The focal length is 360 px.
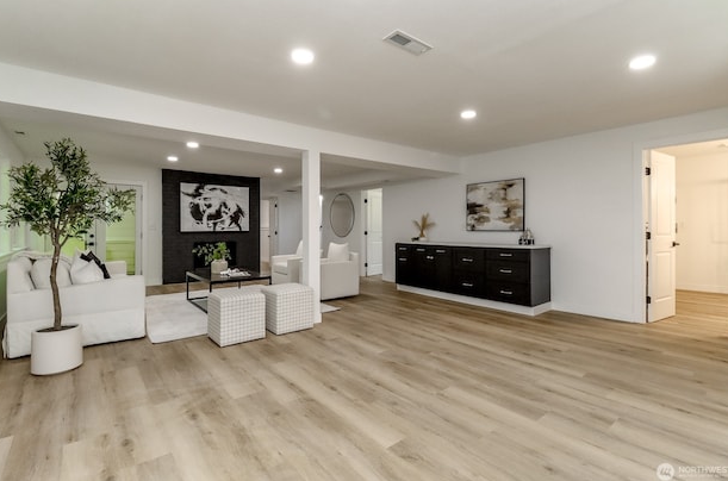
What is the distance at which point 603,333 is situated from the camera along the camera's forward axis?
3.87 meters

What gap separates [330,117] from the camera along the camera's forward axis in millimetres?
3910

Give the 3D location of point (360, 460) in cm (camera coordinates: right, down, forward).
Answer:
(-2, 109, 176)

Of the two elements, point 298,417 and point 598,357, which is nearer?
point 298,417

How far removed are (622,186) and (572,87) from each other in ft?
6.44

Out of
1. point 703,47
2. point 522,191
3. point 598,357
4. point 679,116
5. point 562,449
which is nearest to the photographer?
point 562,449

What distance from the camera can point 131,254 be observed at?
7444mm

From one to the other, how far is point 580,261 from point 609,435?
10.8ft

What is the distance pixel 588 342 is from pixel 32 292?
5216 mm

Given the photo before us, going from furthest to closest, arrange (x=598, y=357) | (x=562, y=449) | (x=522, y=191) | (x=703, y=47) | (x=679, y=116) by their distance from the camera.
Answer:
(x=522, y=191) → (x=679, y=116) → (x=598, y=357) → (x=703, y=47) → (x=562, y=449)

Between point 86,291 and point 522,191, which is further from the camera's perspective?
point 522,191

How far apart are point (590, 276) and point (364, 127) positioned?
138 inches

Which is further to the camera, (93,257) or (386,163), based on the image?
(386,163)

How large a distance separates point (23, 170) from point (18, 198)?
0.70 feet

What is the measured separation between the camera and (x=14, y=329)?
3042mm

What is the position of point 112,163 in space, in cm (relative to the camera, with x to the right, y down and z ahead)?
(-462, -141, 655)

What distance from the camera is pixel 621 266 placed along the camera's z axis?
4392 millimetres

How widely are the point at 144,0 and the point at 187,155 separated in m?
4.36

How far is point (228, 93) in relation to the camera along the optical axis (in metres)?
3.24

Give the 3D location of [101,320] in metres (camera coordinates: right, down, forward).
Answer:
(-2.55, 0.78, 3.46)

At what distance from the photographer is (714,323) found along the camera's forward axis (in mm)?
4236

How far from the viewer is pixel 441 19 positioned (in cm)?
209

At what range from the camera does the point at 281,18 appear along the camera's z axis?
207 cm
